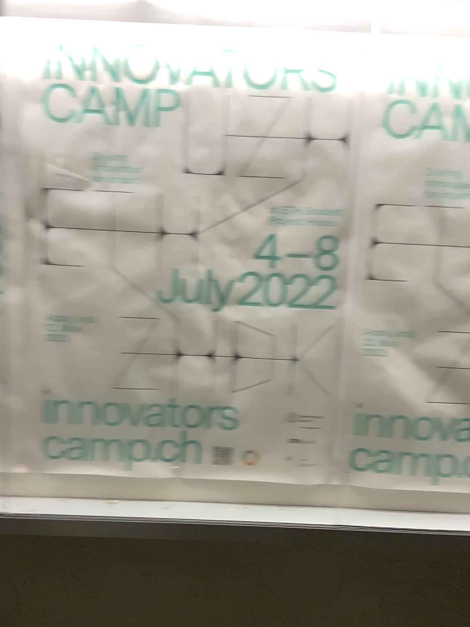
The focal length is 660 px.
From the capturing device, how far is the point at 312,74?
1.75m

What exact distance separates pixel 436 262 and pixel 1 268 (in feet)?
3.91

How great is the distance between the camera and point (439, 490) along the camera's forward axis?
6.26 feet

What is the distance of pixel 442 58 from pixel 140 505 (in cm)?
146

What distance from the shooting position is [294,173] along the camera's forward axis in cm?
179

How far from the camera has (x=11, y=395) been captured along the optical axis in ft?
6.09

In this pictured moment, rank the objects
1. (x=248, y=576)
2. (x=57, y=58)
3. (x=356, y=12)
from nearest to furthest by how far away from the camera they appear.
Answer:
1. (x=356, y=12)
2. (x=57, y=58)
3. (x=248, y=576)

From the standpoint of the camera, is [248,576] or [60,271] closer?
[60,271]

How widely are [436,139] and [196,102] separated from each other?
645 millimetres

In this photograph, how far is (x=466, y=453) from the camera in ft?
6.21

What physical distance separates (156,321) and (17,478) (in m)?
0.62

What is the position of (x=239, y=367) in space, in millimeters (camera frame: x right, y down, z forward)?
(12, 152, 1853)

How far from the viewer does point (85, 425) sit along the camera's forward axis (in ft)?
6.13

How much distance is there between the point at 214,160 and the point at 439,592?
144 centimetres

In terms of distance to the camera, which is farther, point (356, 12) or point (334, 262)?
point (334, 262)

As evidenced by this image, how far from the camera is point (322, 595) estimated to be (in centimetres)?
198

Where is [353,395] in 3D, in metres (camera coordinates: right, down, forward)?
(0.33, 0.23, 1.86)

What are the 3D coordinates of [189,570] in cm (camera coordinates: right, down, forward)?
(-14, 78, 197)

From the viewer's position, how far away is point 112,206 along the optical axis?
1.79m

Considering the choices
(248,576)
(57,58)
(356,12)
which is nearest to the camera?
(356,12)

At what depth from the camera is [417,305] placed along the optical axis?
1.83 metres

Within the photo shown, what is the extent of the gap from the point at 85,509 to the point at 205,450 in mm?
375

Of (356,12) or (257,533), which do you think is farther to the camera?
(257,533)
